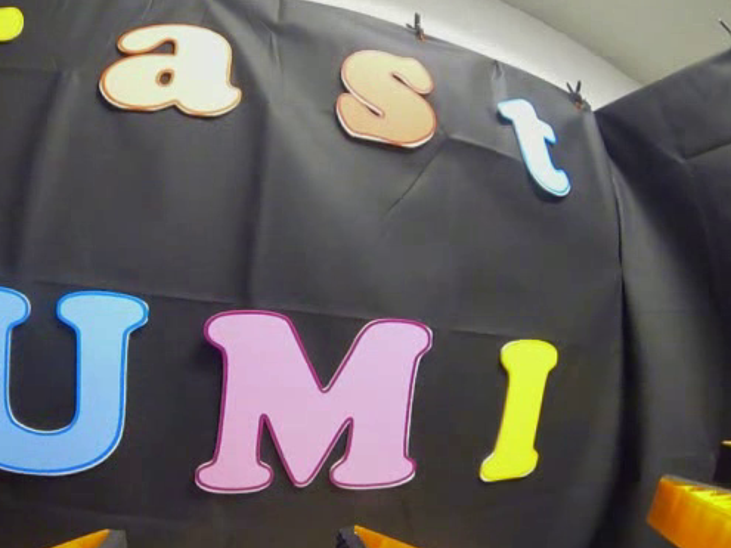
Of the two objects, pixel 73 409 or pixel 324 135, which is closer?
pixel 73 409

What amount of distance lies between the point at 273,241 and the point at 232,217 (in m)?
0.073

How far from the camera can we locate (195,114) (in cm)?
67.2

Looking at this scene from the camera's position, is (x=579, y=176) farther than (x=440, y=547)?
Yes

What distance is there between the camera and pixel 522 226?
2.938 ft

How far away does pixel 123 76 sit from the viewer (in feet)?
2.083

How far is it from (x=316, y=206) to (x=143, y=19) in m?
0.503

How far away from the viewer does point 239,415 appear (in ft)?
2.050

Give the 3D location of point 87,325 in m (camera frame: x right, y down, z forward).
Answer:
(-0.367, 0.074, 0.546)

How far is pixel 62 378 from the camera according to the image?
1.721ft

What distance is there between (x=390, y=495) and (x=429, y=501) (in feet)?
0.278

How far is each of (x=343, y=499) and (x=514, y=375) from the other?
1.305 feet

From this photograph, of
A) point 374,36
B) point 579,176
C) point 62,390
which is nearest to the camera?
point 62,390

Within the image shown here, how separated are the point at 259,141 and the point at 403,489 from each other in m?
0.690

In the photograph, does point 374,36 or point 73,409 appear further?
point 374,36

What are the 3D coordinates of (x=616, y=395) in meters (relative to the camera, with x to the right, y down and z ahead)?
(0.598, 0.283, 0.948)

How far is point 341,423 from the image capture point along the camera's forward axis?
2.251 feet

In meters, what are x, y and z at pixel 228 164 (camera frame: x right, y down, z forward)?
(-0.199, -0.192, 0.678)

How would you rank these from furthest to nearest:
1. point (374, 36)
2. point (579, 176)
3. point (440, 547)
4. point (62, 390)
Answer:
point (579, 176)
point (374, 36)
point (440, 547)
point (62, 390)

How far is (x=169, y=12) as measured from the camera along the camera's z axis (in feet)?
2.266

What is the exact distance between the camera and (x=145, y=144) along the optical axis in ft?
2.056

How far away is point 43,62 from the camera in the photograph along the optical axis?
56.8 cm

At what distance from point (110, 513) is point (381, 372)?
0.485 m
